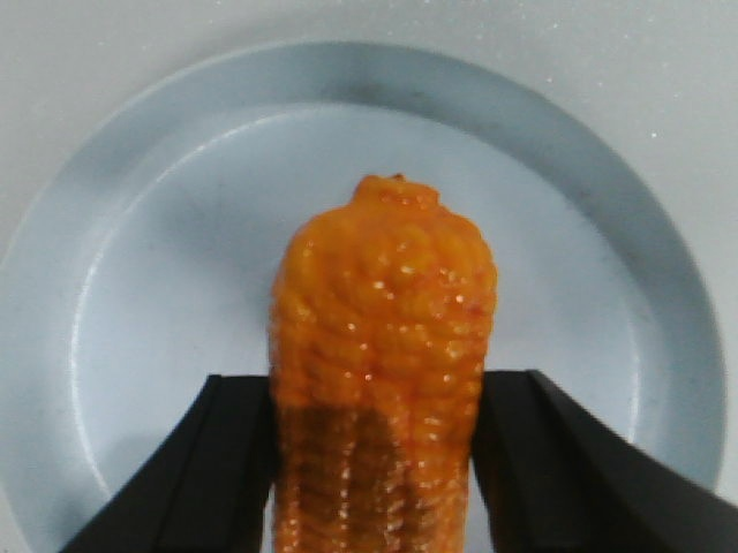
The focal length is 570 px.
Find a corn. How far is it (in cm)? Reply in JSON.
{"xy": [385, 298], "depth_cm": 9.5}
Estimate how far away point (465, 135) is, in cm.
14.2
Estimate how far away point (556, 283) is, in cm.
14.7
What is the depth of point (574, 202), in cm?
14.3
